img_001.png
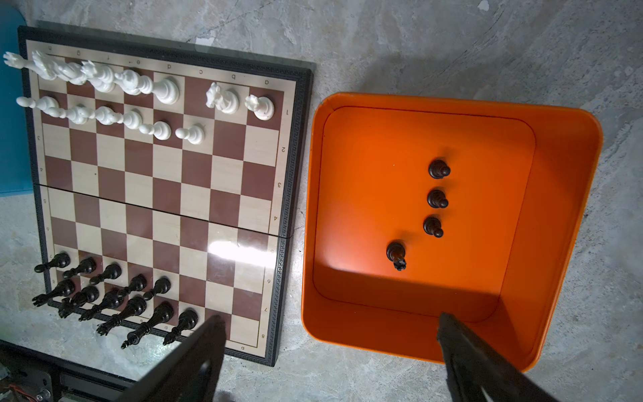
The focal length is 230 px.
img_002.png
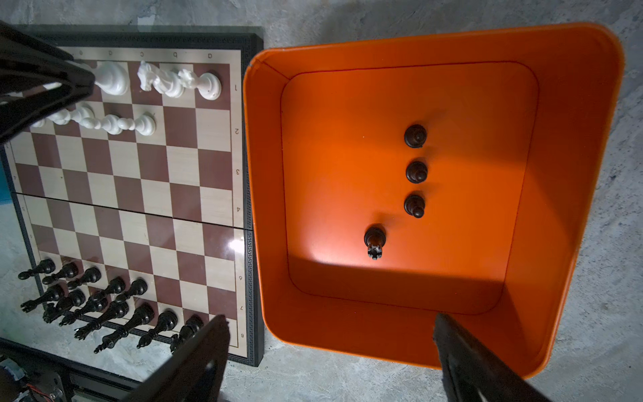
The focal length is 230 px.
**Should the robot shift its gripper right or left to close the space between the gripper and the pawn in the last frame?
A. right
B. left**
B.

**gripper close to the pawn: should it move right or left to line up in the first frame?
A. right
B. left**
B.

